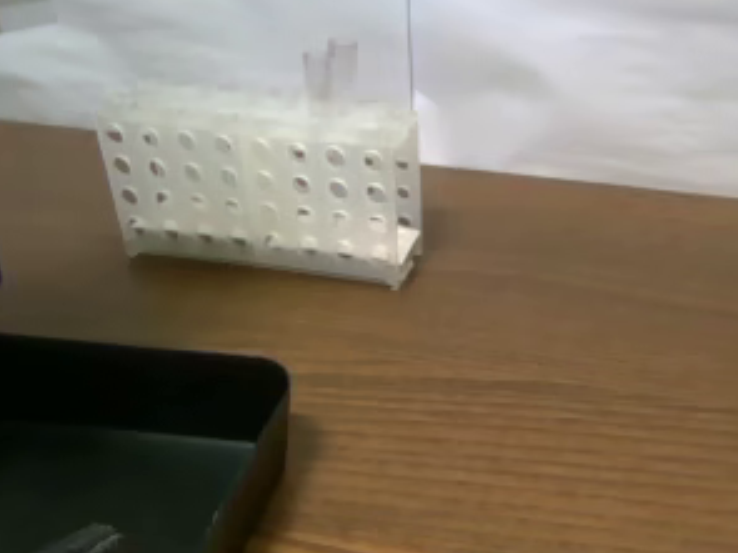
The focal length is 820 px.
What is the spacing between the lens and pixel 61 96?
2.490ft

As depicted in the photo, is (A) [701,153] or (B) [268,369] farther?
(A) [701,153]

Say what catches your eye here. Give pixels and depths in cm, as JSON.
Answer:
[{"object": "tray", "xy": [113, 494], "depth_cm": 36.4}, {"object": "rack", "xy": [261, 186], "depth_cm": 50.2}]

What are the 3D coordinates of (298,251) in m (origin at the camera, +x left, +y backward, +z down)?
(0.039, -0.516, -0.014)

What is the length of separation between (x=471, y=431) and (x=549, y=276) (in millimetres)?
155

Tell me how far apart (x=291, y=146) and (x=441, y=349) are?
14.3cm

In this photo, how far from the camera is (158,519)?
348 millimetres

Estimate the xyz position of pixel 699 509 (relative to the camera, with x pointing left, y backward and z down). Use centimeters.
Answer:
(-14.0, -32.5, 9.9)

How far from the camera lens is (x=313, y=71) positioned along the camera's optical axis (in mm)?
664

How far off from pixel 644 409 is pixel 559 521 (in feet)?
0.295

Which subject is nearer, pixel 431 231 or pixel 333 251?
pixel 333 251

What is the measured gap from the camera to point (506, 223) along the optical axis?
572 millimetres

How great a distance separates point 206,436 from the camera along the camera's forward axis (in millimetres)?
388

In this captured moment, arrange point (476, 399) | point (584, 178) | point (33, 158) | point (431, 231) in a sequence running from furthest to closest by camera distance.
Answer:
point (33, 158) > point (584, 178) > point (431, 231) > point (476, 399)

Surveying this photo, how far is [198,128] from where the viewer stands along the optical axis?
1.641 feet

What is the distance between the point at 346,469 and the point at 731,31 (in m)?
0.404

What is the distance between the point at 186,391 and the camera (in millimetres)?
381

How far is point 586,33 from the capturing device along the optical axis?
1.895 feet
